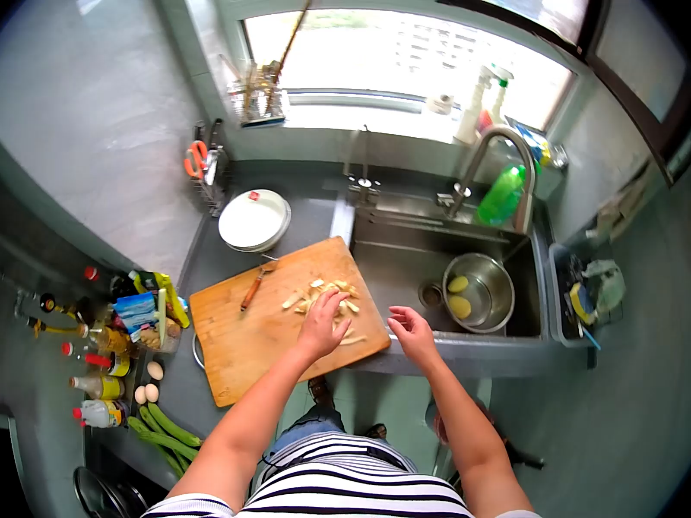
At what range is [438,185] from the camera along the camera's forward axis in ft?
2.689

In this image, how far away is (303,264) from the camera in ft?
2.334

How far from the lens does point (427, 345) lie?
445 millimetres

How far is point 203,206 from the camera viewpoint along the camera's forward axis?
74.6cm

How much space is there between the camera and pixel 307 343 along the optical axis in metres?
0.442

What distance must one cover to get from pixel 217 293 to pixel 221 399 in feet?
0.955

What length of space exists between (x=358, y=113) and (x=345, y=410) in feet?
4.361

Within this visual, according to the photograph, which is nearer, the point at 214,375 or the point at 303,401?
the point at 214,375

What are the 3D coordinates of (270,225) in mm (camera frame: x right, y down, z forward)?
(-204, -91, 701)

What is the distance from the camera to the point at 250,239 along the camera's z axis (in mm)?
683

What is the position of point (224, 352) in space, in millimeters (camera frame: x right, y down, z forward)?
(-315, 244, 610)

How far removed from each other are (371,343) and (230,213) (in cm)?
53.6

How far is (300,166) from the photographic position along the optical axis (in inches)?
33.04

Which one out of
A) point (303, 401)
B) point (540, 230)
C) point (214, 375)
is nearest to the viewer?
point (214, 375)

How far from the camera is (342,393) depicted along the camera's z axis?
1269mm

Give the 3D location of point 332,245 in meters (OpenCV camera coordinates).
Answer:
(-0.036, -0.036, 0.719)

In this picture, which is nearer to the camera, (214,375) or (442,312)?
(214,375)

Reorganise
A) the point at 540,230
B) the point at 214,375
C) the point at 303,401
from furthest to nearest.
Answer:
the point at 303,401, the point at 540,230, the point at 214,375

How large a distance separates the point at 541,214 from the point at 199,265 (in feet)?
3.898

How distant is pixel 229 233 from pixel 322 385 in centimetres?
93.7

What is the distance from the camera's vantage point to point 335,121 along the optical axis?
70.7 centimetres

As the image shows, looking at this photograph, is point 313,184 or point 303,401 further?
point 303,401

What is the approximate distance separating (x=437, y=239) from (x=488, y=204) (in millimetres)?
626
